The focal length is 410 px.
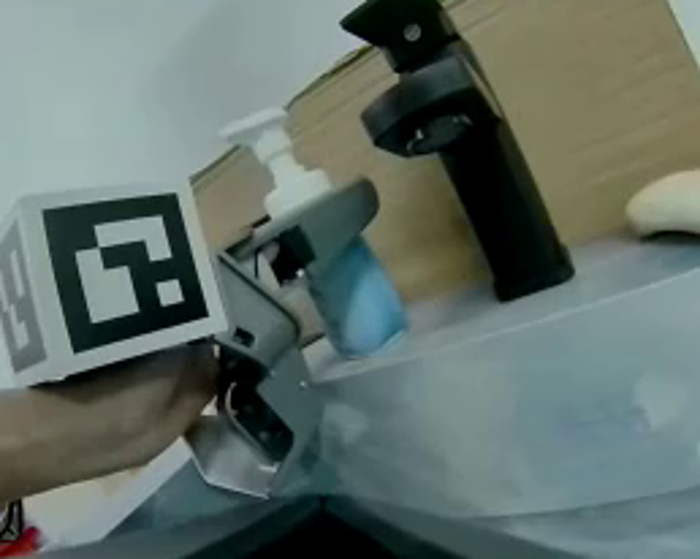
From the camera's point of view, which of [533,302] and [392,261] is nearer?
[533,302]

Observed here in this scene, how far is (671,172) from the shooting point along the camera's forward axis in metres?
0.23

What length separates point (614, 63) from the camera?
0.750 ft

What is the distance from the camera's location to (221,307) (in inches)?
6.01

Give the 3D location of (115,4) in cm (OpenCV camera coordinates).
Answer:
(-29.2, -35.4, 42.4)

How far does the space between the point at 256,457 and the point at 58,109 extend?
2.076ft

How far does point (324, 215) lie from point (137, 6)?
0.43 meters

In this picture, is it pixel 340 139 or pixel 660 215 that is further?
pixel 340 139

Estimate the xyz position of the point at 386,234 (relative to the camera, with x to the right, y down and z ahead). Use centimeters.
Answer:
(3.0, -3.7, 33.8)

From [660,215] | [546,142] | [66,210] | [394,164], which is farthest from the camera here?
[394,164]

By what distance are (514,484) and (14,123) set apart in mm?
902

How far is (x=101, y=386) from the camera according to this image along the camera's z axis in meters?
0.15

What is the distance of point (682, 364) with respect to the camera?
0.538 feet

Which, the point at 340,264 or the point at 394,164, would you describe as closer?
the point at 340,264

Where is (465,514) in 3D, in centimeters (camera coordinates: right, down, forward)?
(7.9, 15.7, 24.7)

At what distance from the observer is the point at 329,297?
0.824 feet

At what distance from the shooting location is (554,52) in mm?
243

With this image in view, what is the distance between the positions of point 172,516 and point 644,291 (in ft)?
0.90

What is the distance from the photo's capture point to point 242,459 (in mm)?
195

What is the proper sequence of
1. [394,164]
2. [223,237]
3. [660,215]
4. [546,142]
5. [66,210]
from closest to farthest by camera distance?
[66,210]
[660,215]
[546,142]
[394,164]
[223,237]

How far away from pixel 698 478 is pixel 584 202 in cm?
18.9

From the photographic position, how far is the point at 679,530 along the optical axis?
16.5cm

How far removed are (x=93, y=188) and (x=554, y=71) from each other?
27.8 centimetres
